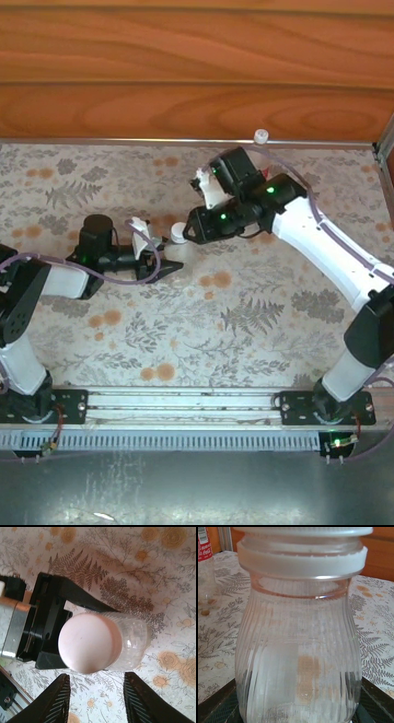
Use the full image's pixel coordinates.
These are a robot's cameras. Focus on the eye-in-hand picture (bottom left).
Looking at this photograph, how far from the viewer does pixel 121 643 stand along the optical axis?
113mm

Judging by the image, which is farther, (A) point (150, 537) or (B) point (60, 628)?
(A) point (150, 537)

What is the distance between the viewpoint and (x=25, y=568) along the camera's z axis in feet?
1.341

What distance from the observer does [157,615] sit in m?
0.278

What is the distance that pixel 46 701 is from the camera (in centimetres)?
6.0

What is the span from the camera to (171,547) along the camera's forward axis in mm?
270

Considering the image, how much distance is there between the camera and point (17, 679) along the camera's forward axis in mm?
418

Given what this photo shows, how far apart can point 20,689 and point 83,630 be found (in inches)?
15.58

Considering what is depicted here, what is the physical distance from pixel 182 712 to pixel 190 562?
239 mm

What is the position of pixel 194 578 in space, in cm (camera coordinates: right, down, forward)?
(15.0, -7.3, 25.6)

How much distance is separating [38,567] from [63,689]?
0.380 m

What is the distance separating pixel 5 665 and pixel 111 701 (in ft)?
1.023

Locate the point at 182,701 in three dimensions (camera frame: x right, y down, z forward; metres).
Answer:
(0.135, 0.123, 0.261)

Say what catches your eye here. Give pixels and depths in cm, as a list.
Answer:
- flowered cloth (176, 574): 26.7 cm
- cap (89, 643): 10.1 cm

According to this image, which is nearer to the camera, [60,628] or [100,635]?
[100,635]

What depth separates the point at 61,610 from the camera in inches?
7.88

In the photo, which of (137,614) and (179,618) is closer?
(179,618)

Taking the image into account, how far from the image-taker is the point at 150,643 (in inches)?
11.11
